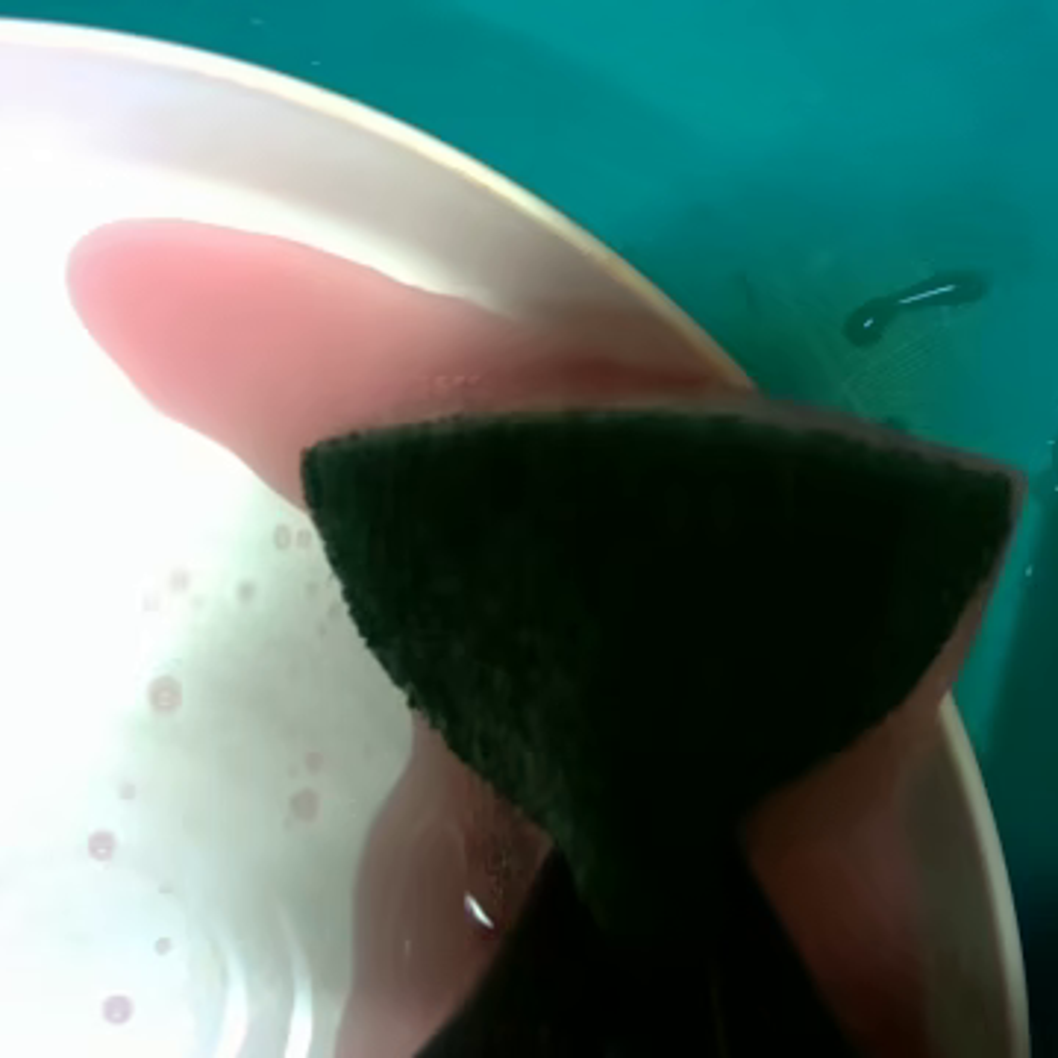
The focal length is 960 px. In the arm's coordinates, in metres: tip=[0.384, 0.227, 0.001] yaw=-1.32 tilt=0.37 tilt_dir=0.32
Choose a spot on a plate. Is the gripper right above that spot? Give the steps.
Plate: pixel (60, 747)
Where the gripper would land: (642, 875)
Offset right in the picture: about -0.060 m
Offset up in the picture: about 0.011 m
Picture right, in the arm's axes = (cos(yaw), sin(yaw)) = (cos(-1.32), sin(-1.32)) = (0.248, -0.969)
Picture up, in the arm's axes = (-sin(yaw), cos(yaw)) = (0.969, 0.248)
Move = offset right * picture right + offset up * picture up = -0.060 * (0.248, -0.969) + 0.011 * (0.969, 0.248) = (-0.004, 0.061) m
Goal = tip + move = (0.384, 0.227) + (-0.004, 0.061) = (0.380, 0.288) m
Length of the move = sqrt((-0.004)^2 + 0.061^2) = 0.061 m
Lined up (within 0.02 m)? 0.061 >= 0.02, so no
